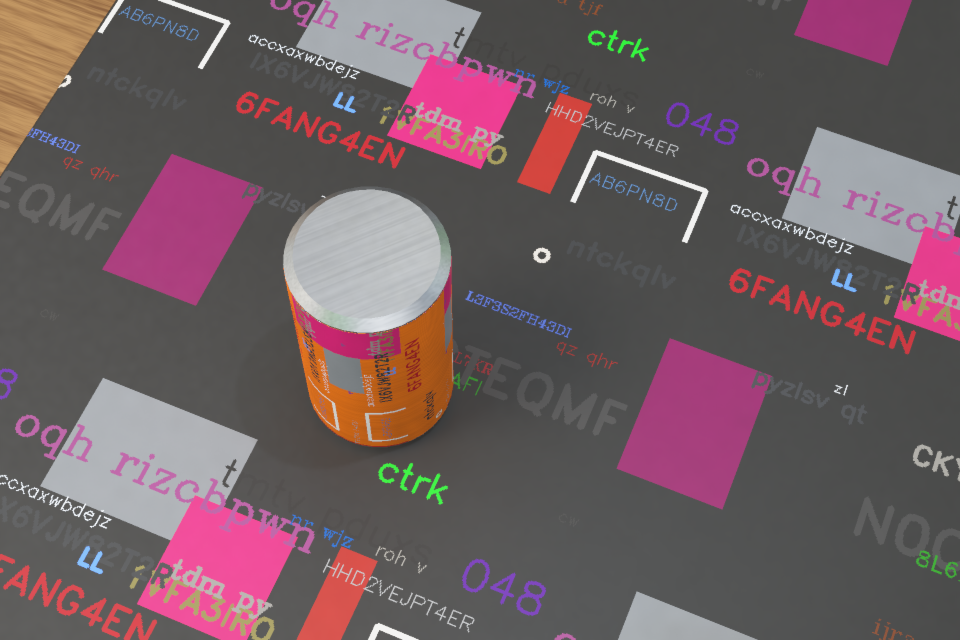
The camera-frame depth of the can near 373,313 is 62.1 centimetres.
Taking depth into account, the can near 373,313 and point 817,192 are 27.3 centimetres apart.
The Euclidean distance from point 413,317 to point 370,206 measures 5.1 centimetres.
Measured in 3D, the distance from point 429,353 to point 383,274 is 4.8 centimetres.
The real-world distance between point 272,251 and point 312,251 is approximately 14.4 centimetres.
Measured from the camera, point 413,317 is 62.4 centimetres away.
